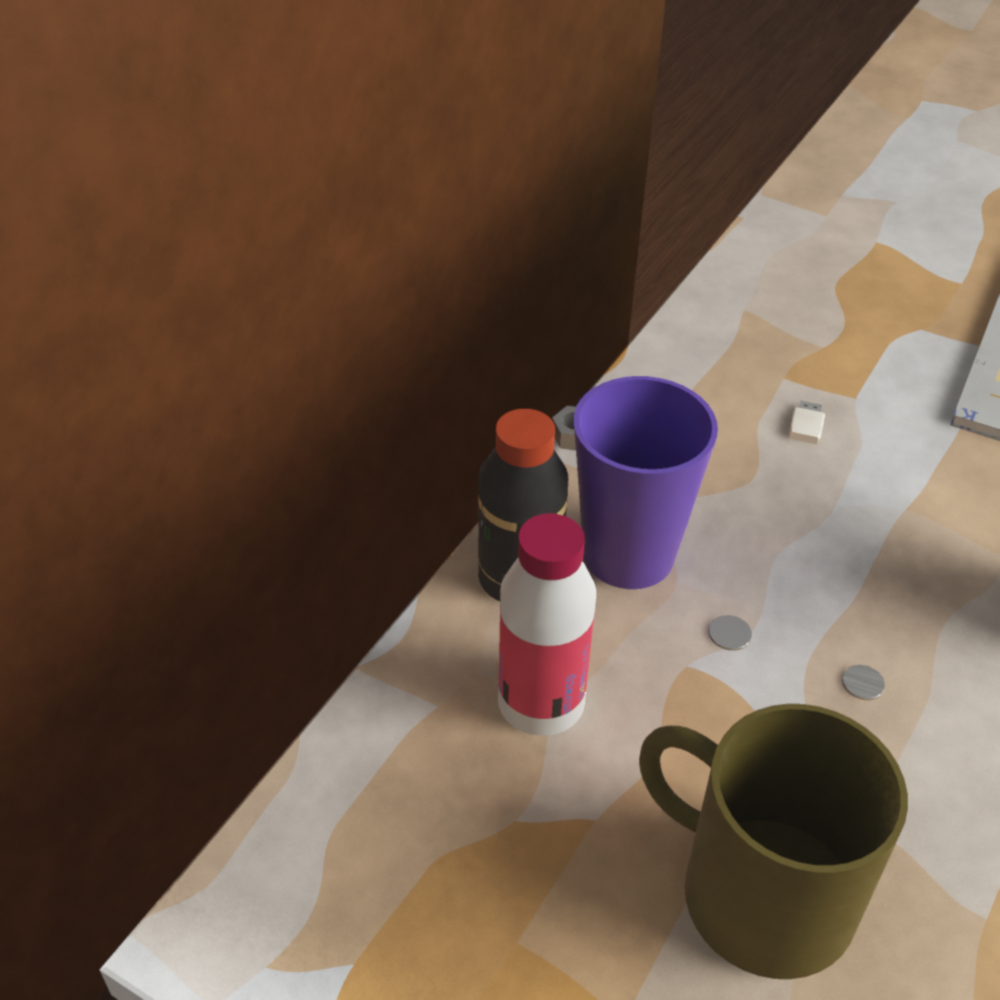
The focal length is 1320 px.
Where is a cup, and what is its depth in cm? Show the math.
Position in the image: (636, 500)
Edge pixels: (646, 376), (646, 587)
Span in pixels = 587 − 376 = 211 px
True span ≈ 11.9 cm
Distance = focal length × true span / span in pixels = 1320 × 11.9 / 211 = 74.4 cm
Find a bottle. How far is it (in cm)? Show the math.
Position in the image: (546, 628)
Edge pixels: (500, 621), (592, 627)
Span in pixels = √((592 − 500)² + (627 − 621)²) = 92 px
True span ≈ 4.4 cm
Distance = focal length × true span / span in pixels = 1320 × 4.4 / 92 = 63.1 cm
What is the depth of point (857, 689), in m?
0.699
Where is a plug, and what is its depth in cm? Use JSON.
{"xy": [807, 422], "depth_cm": 83.6}
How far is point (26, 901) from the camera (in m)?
1.073
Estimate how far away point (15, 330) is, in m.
0.815
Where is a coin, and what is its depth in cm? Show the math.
Position in the image: (730, 632)
Edge pixels: (709, 633), (751, 633)
Span in pixels = 751 − 709 = 42 px
True span ≈ 2.3 cm
Distance = focal length × true span / span in pixels = 1320 × 2.3 / 42 = 72.3 cm
